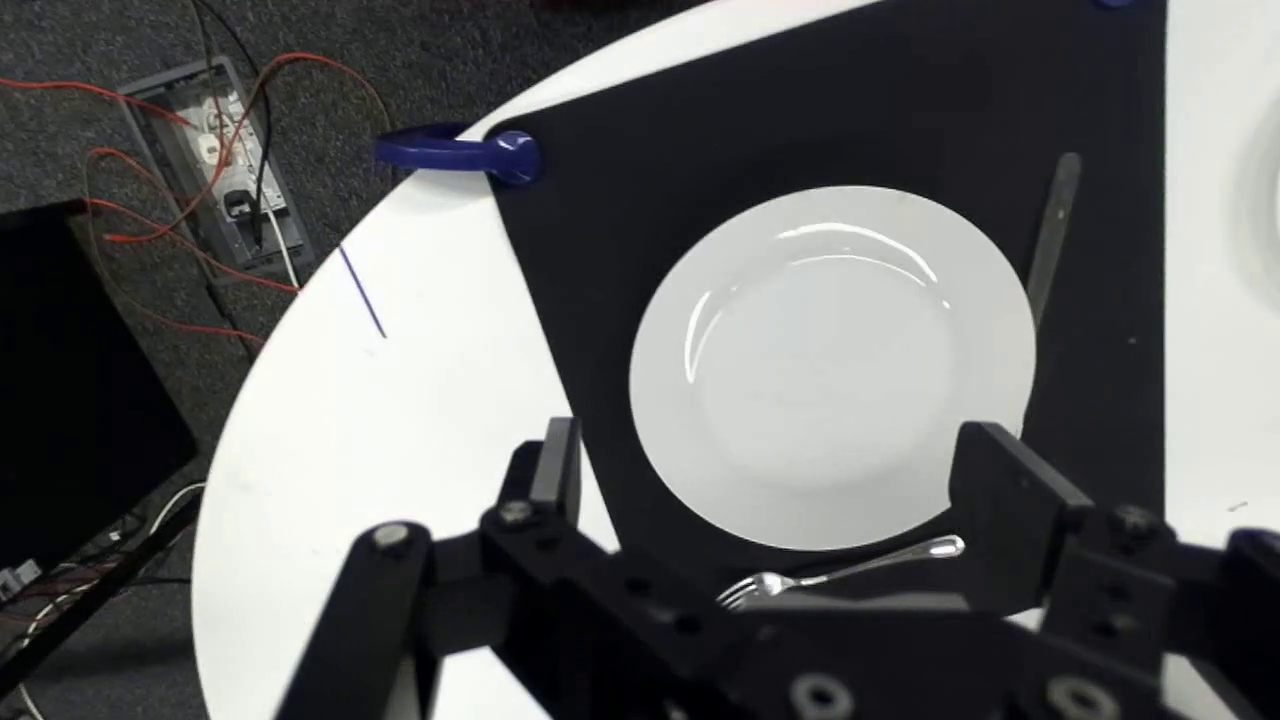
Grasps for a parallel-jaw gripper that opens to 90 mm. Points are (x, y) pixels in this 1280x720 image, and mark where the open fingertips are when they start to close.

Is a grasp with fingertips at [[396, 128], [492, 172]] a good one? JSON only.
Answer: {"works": false, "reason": "finger_hits_object"}

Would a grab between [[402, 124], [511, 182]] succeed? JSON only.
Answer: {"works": false, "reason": "slips"}

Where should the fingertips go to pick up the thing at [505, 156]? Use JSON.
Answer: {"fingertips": [[450, 118], [459, 184]]}

